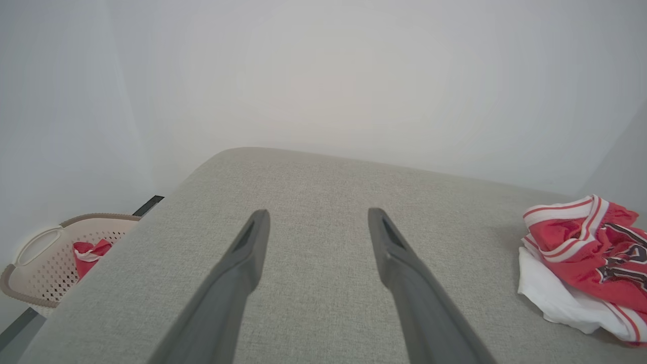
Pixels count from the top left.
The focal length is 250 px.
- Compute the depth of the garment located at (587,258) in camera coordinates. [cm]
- 25.2cm
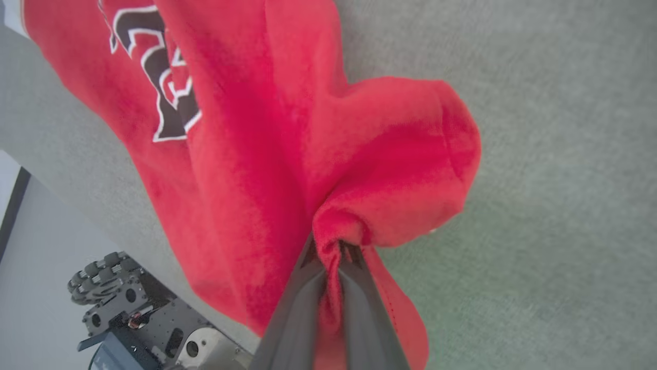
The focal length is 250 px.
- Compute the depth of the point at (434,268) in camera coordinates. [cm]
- 11.9cm
